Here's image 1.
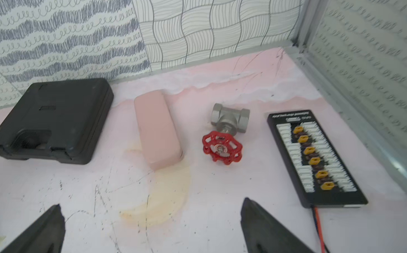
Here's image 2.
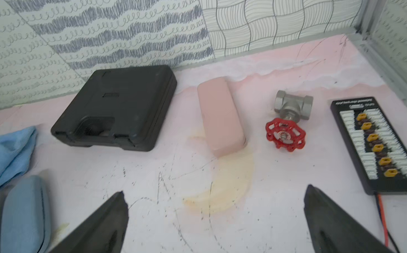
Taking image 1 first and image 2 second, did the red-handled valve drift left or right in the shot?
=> right
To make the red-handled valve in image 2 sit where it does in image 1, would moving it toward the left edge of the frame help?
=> yes
